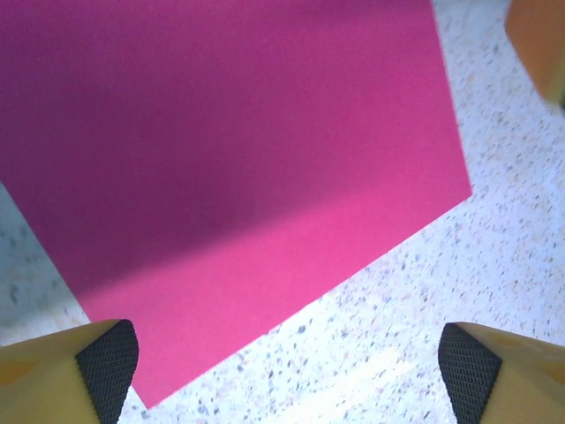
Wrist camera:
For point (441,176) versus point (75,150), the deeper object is point (441,176).
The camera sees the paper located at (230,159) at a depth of 128 mm.
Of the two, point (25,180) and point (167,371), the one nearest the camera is point (25,180).
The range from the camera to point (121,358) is 85 mm.
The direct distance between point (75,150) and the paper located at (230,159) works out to 50 mm.
